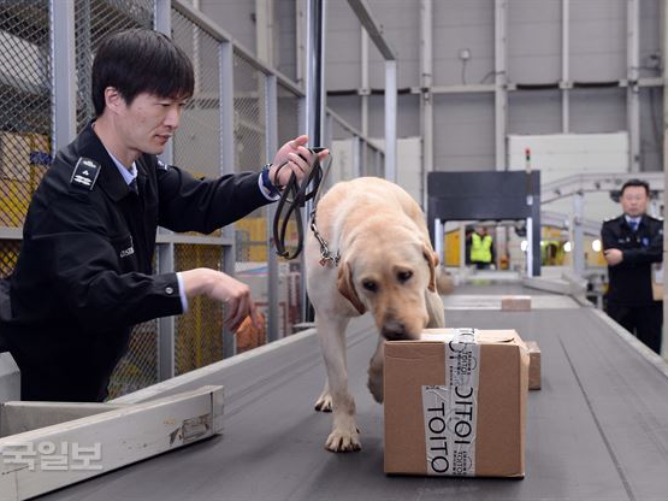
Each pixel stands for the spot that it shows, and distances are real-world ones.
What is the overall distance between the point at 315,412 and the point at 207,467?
783 millimetres

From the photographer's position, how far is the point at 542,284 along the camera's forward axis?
9010mm

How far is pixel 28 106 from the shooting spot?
3.12 metres

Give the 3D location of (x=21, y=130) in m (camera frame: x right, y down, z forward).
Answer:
(-1.28, -0.49, 3.09)

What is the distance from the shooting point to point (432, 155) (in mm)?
16438

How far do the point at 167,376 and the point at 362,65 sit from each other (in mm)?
13244

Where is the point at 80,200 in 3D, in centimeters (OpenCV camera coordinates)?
(-64, -13, 191)

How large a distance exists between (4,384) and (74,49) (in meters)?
1.72

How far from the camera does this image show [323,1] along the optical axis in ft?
16.7

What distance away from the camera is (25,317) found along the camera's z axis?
2.04 m

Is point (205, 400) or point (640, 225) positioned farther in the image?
point (640, 225)

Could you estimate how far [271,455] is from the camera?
2.14 metres

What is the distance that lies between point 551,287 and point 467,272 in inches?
113

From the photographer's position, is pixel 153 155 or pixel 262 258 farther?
pixel 262 258

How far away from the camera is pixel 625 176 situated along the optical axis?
10200 millimetres

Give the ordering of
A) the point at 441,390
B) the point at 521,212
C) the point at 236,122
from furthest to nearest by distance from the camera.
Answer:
the point at 521,212, the point at 236,122, the point at 441,390

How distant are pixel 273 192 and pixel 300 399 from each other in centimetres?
94

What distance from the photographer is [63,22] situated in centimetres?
319

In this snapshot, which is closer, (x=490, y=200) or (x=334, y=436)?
(x=334, y=436)

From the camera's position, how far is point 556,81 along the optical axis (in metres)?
16.1

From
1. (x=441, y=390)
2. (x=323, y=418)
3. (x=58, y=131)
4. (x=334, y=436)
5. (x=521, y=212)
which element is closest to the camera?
(x=441, y=390)

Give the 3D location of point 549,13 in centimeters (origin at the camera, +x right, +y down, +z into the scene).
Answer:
(459, -504, 1617)

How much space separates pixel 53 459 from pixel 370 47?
15768 mm
